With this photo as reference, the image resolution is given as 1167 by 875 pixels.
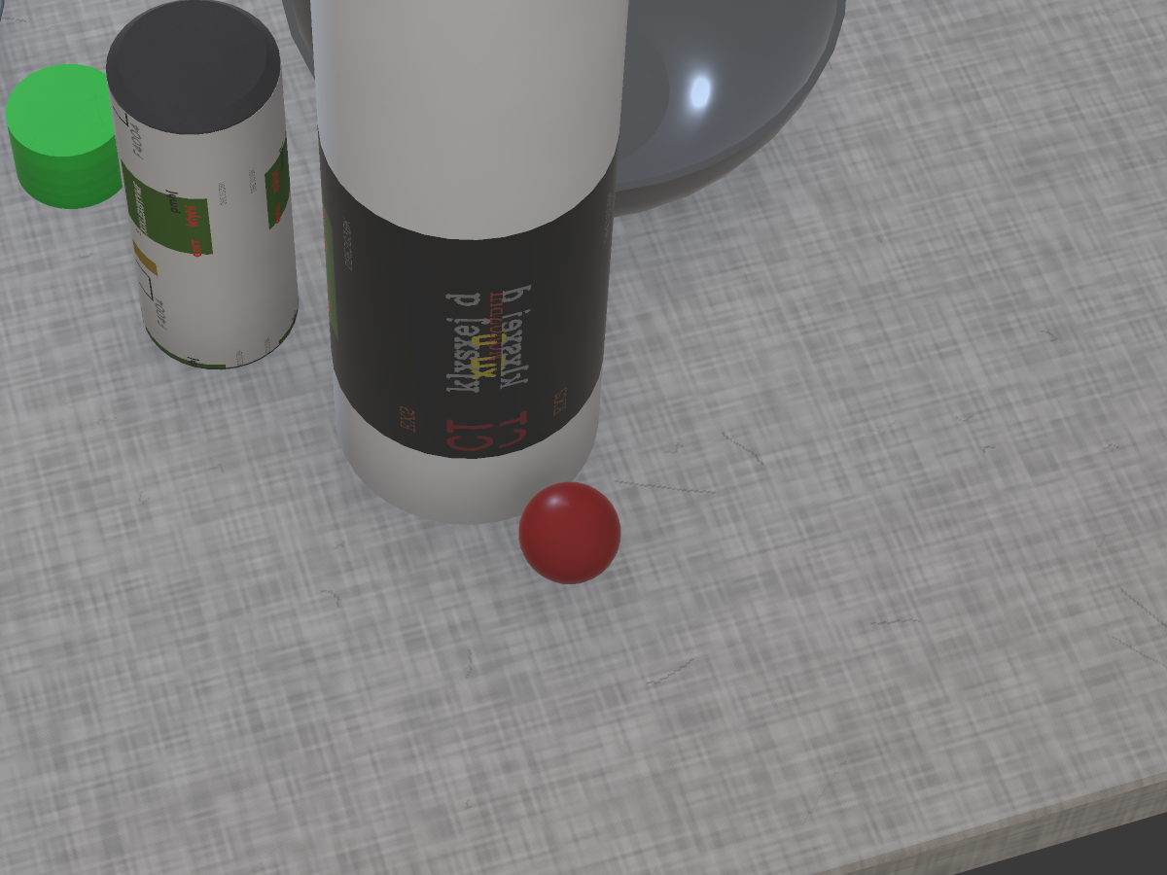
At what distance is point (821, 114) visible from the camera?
109.1cm

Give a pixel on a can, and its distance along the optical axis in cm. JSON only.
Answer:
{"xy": [205, 180], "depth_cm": 93.1}

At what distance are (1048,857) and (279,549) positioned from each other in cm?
97.5

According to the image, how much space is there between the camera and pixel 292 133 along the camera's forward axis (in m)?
1.078

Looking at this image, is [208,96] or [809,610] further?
[809,610]

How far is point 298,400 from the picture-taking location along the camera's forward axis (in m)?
1.016

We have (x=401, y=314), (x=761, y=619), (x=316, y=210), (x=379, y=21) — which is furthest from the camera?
(x=316, y=210)

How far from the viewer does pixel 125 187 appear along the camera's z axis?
0.957 m

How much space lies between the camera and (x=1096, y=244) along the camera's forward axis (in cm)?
106.4

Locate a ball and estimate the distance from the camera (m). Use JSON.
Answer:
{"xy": [569, 533], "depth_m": 0.956}

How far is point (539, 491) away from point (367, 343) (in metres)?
0.093

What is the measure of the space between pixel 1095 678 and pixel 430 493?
0.724 feet

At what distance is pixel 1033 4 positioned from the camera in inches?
44.23

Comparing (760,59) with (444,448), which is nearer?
(444,448)

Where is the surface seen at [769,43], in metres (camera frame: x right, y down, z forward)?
(0.066, -0.139, 1.075)

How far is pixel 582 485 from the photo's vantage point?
968 mm

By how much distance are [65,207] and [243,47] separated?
0.156 meters

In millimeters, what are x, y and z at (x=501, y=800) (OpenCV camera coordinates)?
(-25, 112, 938)

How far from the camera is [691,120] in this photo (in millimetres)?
1079
